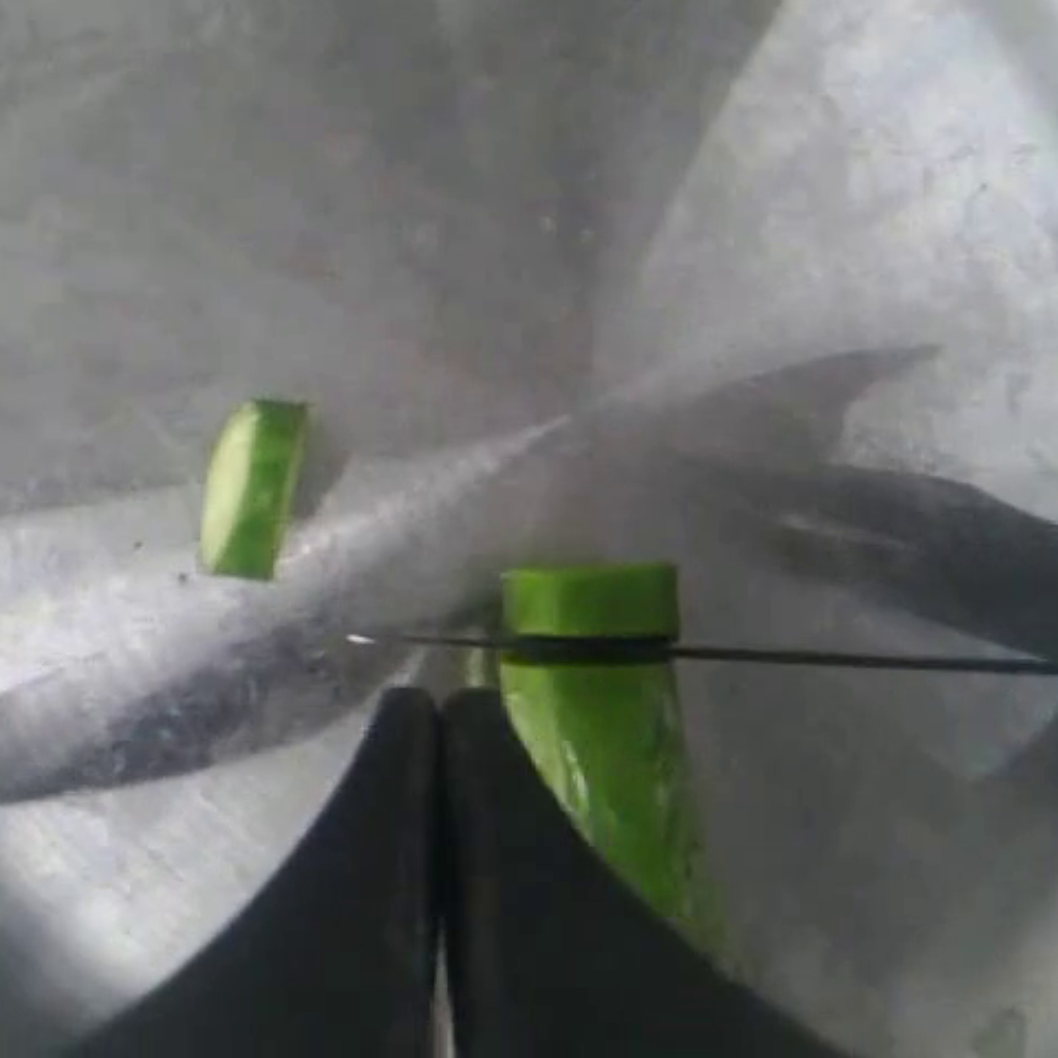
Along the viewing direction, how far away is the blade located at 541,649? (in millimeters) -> Maybe 146 mm.
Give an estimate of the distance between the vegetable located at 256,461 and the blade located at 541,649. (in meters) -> 0.05 m or so.
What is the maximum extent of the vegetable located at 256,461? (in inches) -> Roughly 1 in.
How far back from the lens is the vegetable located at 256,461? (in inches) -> Estimated at 6 in.
